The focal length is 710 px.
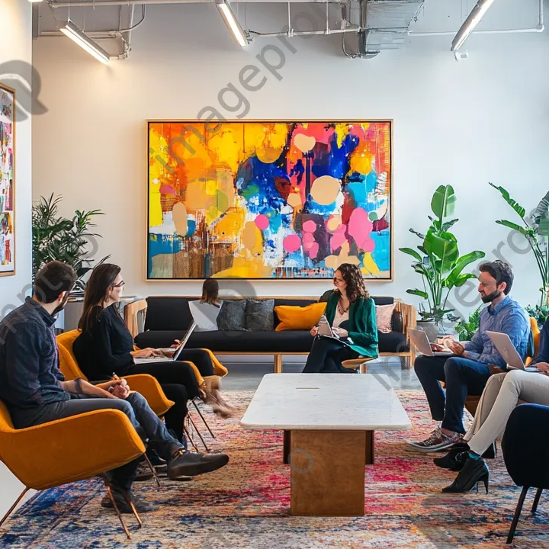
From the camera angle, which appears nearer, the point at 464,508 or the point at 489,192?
the point at 464,508

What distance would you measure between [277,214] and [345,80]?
179cm

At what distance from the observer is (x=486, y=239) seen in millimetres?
8436

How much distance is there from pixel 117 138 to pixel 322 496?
6.10 m

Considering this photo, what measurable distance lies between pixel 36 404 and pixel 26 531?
631mm

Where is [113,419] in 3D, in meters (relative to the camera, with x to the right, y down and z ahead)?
(-0.69, 0.63, 3.15)

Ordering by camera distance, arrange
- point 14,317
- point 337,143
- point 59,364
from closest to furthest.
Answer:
point 14,317 < point 59,364 < point 337,143

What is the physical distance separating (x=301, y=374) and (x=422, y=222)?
404cm

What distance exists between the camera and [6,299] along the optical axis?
6.20m

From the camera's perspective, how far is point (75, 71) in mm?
8607

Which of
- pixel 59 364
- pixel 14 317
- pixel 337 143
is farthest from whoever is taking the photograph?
pixel 337 143

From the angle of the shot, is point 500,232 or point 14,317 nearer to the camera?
point 14,317

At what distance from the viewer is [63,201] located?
8.67 m

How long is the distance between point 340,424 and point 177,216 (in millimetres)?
5521

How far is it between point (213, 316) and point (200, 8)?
3703mm

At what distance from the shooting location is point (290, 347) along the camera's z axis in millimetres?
7425

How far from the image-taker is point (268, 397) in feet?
13.3

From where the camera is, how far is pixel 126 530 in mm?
3307

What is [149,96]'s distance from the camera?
8.54 metres

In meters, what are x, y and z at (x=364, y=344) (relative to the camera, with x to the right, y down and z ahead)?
(0.70, 0.54, 5.57)

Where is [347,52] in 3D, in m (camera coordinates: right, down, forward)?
(0.86, -2.62, 8.32)

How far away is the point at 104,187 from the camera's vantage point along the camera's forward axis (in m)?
8.61

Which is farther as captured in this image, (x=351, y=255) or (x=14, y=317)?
(x=351, y=255)
